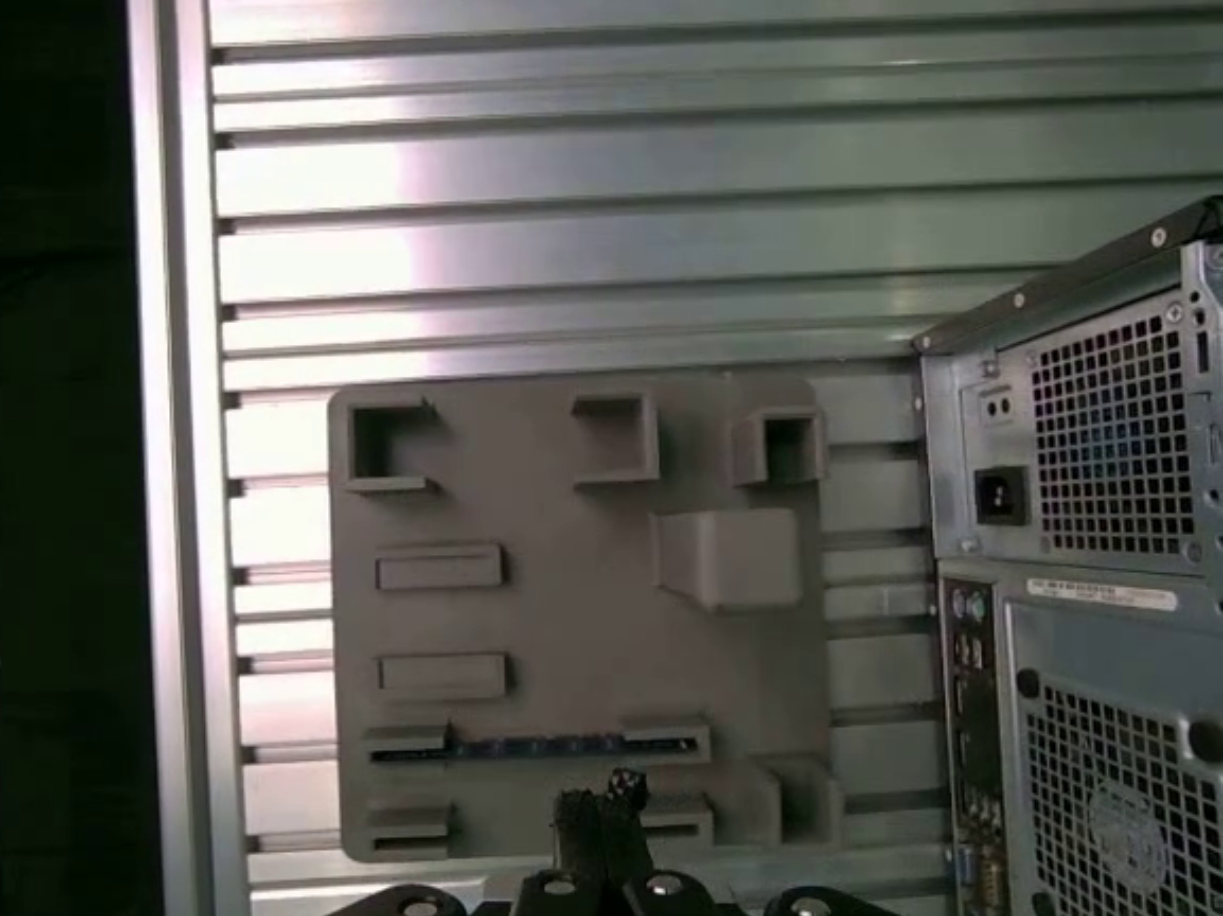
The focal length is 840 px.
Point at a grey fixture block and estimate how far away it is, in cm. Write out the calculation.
Location: (730, 560)
Opposite edges: (724, 512), (731, 612)
Size in pixels = sqrt((731 - 724)**2 + (612 - 512)**2) = 100 px
True size ~ 2.8 cm
Distance from the camera = focal length * true size / size in pixels = 840 * 2.8 / 100 = 23.5 cm
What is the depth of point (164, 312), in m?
0.379
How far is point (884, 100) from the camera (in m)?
0.387
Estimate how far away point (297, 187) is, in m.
0.382
